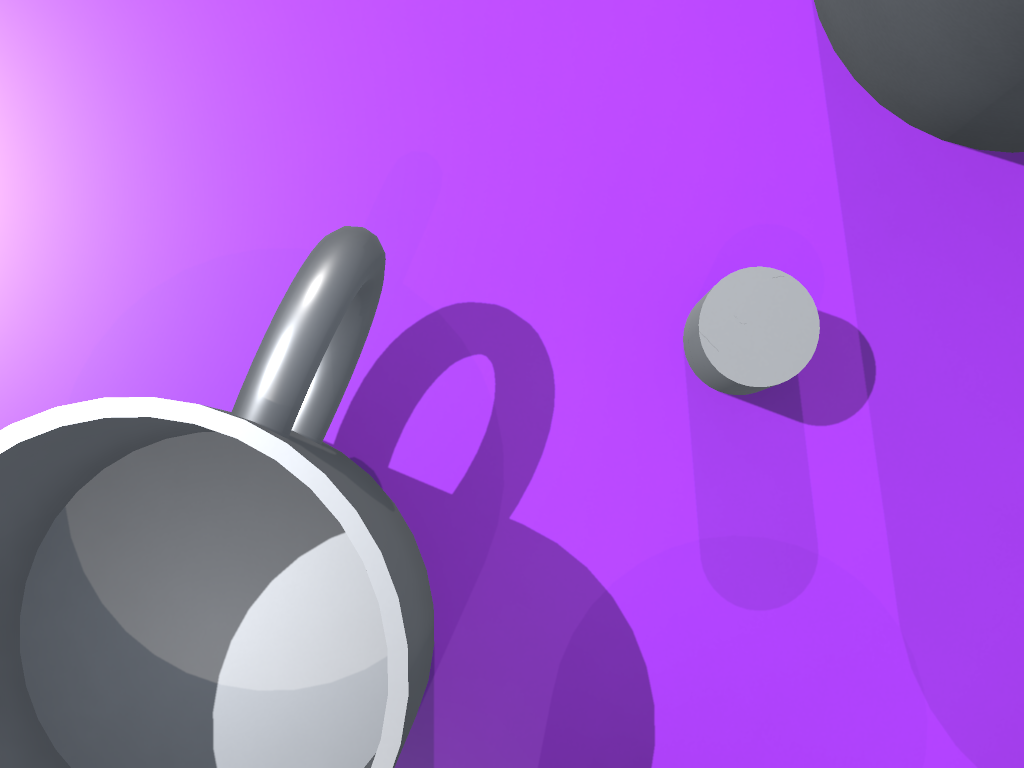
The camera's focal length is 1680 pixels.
Relative to the camera, the spot at [28, 629] sits at a depth of 32 centimeters.
The actual distance between the cap at [751, 331] and the mug at [214, 565] is close to 11 centimeters.
The estimated distance from the spot at [259, 222] to the spot at [28, 629] is 9 centimeters.
Looking through the camera, the mug at [214, 565] is about 32 centimeters away.
From the viewpoint of this photo, the cap at [751, 331] is 30 centimeters away.
